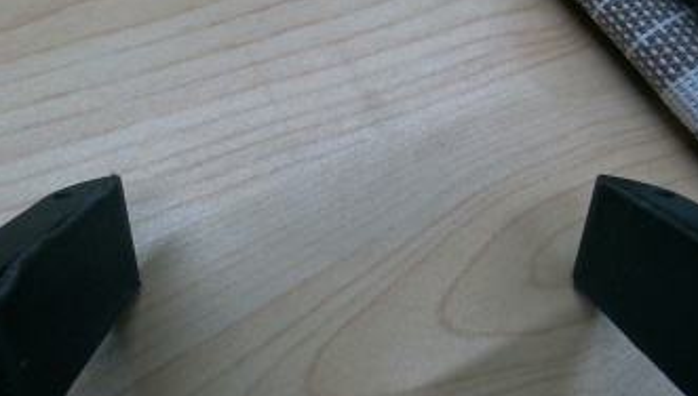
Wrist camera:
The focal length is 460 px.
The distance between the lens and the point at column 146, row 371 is 8.4 cm.
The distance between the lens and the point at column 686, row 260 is 6.7 cm.
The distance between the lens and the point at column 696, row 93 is 10.4 cm.
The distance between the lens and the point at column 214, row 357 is 8.6 cm.
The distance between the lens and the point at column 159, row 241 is 9.5 cm.
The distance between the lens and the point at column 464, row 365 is 8.9 cm.
